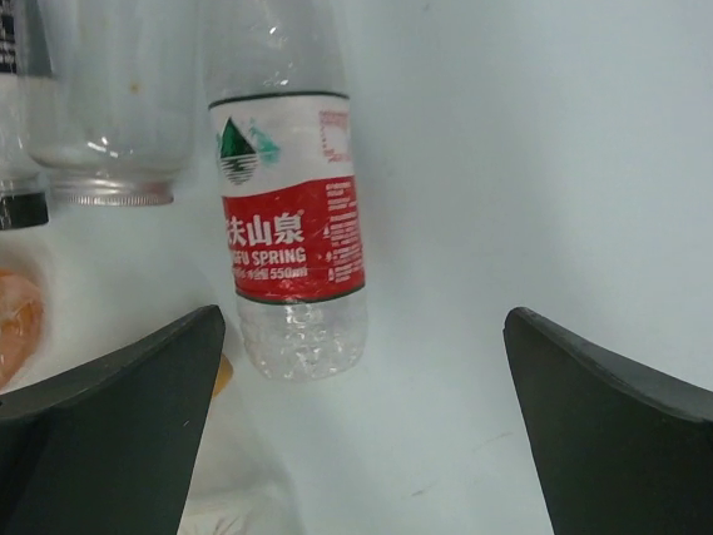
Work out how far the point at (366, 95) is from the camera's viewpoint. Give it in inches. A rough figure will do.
Approximately 10 in

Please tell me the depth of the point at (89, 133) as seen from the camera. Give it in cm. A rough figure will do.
Approximately 21 cm

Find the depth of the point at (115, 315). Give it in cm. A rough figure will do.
Approximately 28 cm

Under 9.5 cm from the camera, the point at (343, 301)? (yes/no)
No

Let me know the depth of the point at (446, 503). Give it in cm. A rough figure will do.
Approximately 29 cm

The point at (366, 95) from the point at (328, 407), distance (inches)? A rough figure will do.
Approximately 7 in

